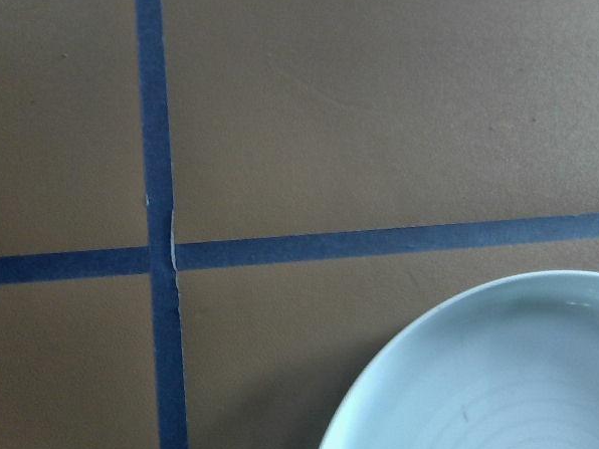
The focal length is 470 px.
**How distant is the point at (412,434) from the point at (314,70)?
a) 22 cm
b) 14 cm
c) 33 cm
d) 51 cm**
b

**Need depth of the point at (246,327) from the camera.
a) 17 cm
b) 10 cm
c) 31 cm**
a

**From the camera, how far is the point at (134,49)?
a) 18 cm
b) 9 cm**
a

**Camera-to-point at (457,57) range?
a) 19 cm
b) 10 cm**
a

